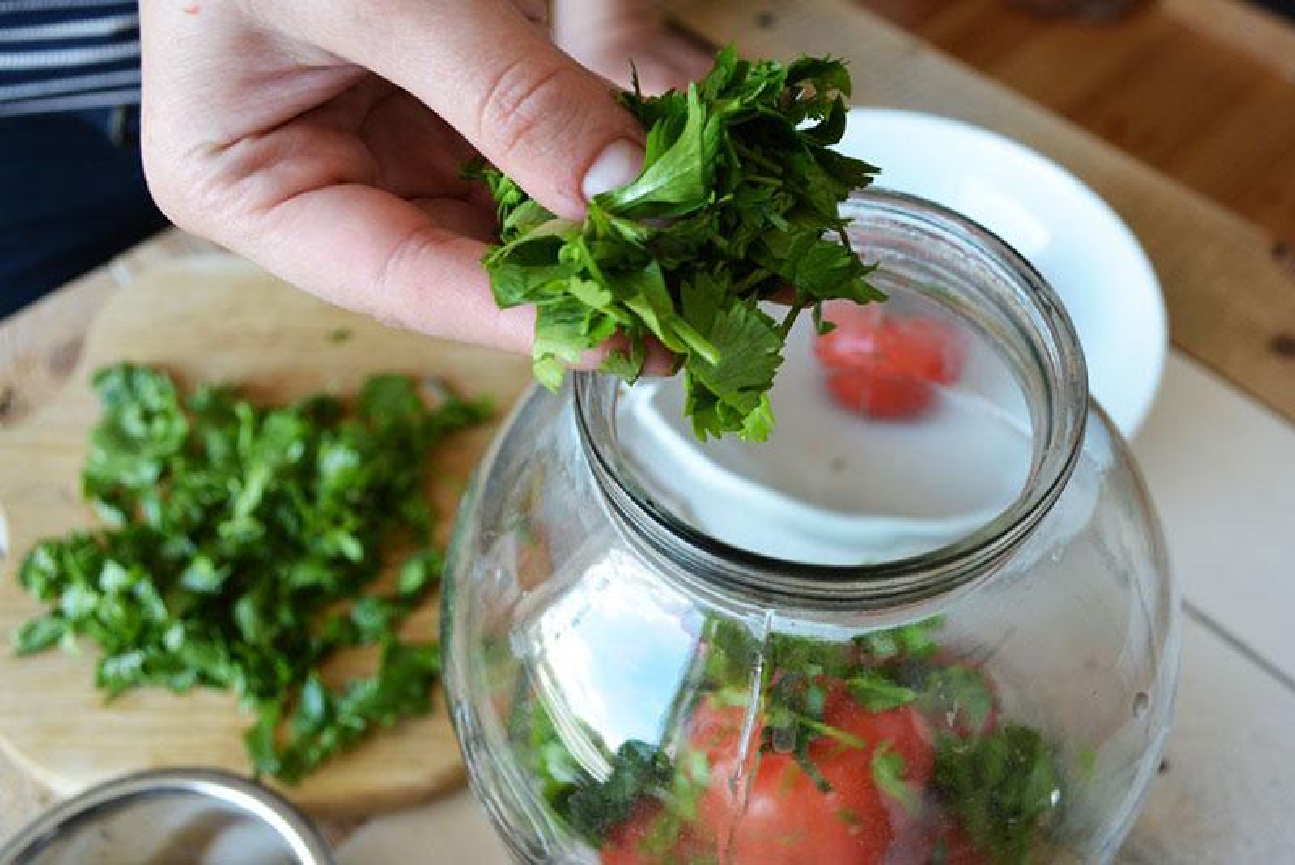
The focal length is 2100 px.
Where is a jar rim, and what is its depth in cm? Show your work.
Pixel: (918, 567)
Edges: (661, 553), (1078, 353)
Apparent size = √((1078 - 661)² + (553 - 353)²) = 462 px
Physical size ≈ 11.5 cm
Distance from the camera = focal length · physical size / apparent size = 2100 · 11.5 / 462 = 52.3 cm
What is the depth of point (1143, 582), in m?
0.593
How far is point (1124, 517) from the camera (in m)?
0.592
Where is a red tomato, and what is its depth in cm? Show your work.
Pixel: (887, 360)
Edges: (816, 353), (962, 366)
Apparent size = √((962 - 816)² + (366 - 353)²) = 147 px
Physical size ≈ 4.8 cm
Distance from the camera = focal length · physical size / apparent size = 2100 · 4.8 / 147 = 68.6 cm
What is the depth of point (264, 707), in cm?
71.7
